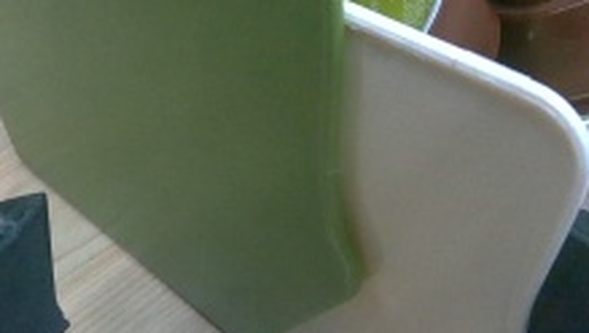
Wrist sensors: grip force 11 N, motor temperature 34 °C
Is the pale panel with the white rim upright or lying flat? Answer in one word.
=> Upright
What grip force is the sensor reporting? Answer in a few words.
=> 11 N
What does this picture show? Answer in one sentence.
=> A flat green object stands in front of a pale, white-rimmed panel with rounded corners, above a light wood-look surface, with dark gripper parts at the lower edges.
delta depth the point at (x=154, y=92) vs the white tray at (x=463, y=224) in centimetres? A rough figure will do. Don't use digits.
=> four centimetres
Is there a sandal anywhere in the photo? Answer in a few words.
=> No, there isn't one.
